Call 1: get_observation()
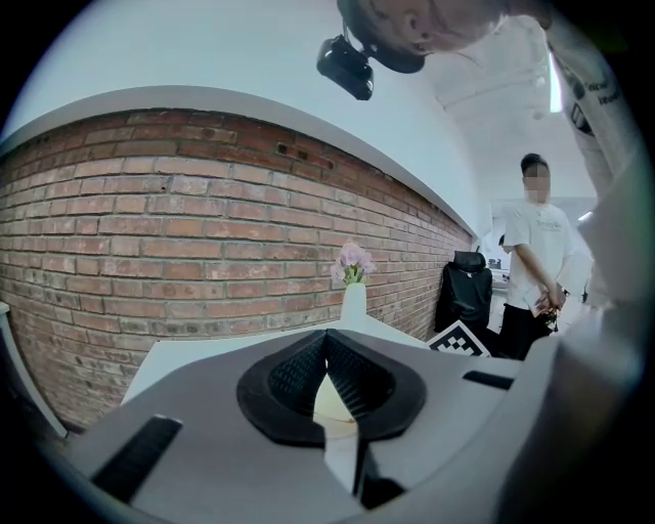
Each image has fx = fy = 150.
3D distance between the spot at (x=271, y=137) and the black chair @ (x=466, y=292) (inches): 68.9
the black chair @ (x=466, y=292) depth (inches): 43.6
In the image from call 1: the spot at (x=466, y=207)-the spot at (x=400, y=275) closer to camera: spot at (x=400, y=275)
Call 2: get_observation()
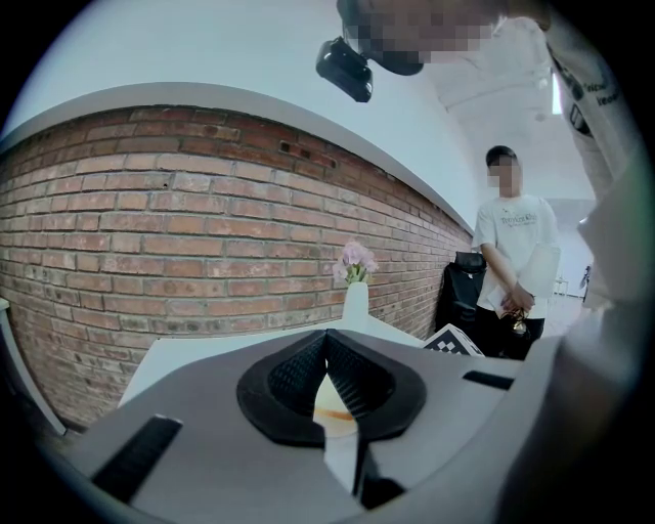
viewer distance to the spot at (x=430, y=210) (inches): 38.9
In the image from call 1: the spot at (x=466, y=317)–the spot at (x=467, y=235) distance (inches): 58.7
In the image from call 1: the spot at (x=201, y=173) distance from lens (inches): 12.9
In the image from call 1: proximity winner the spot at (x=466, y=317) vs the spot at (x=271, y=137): spot at (x=271, y=137)
